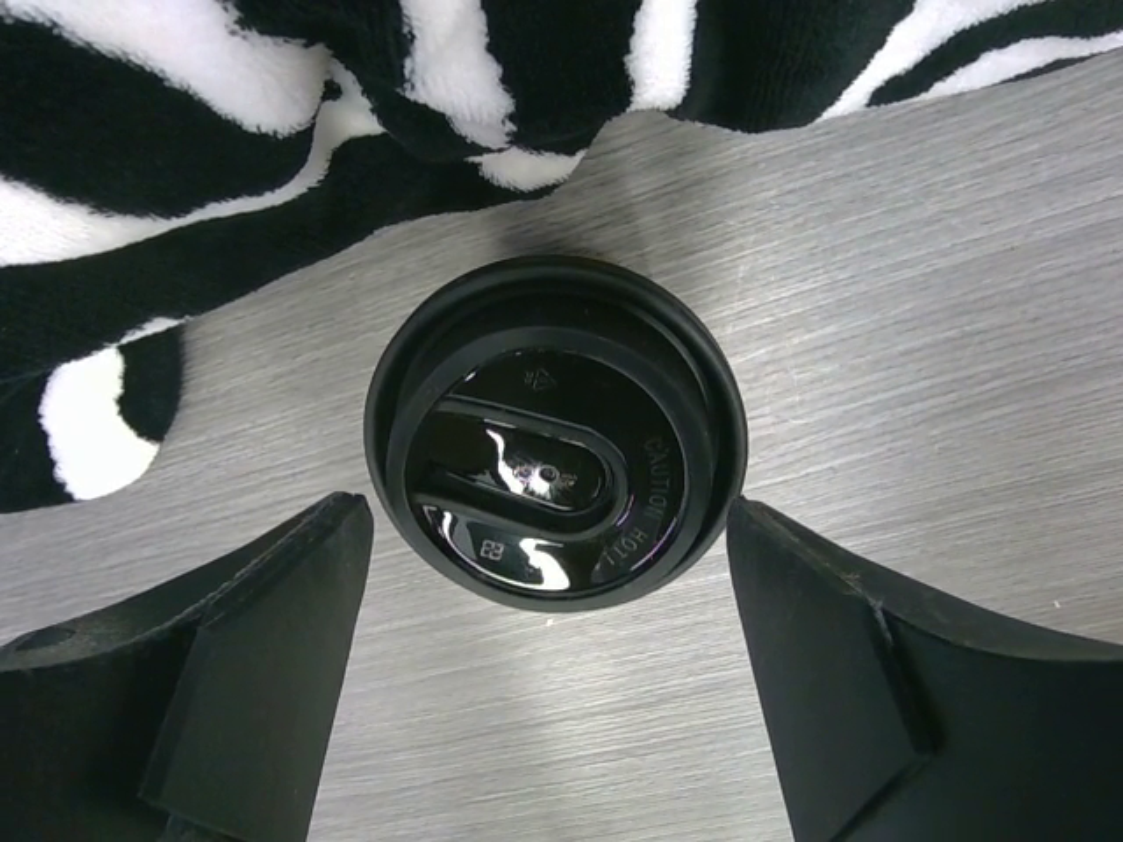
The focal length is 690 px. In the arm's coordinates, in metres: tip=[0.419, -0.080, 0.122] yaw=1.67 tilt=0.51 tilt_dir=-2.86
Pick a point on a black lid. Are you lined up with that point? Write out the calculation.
Black lid: at (558, 439)
Where the gripper would land: (547, 509)
Gap right in the image ≈ 0.003 m
Gap up in the image ≈ 0.017 m
Image right, in the arm's axes = (cos(yaw), sin(yaw)) = (cos(1.67), sin(1.67)) = (-0.099, 0.995)
Image up, in the arm's axes = (-sin(yaw), cos(yaw)) = (-0.995, -0.099)
Move = gap right · image right + gap up · image up = 0.003 · (-0.099, 0.995) + 0.017 · (-0.995, -0.099) = (-0.017, 0.001) m
Goal = tip + move = (0.419, -0.080) + (-0.017, 0.001) = (0.402, -0.079) m
Length of the move = √((-0.017)² + 0.001²) = 0.017 m
Lined up (within 0.02 m)? 0.017 < 0.02, so yes
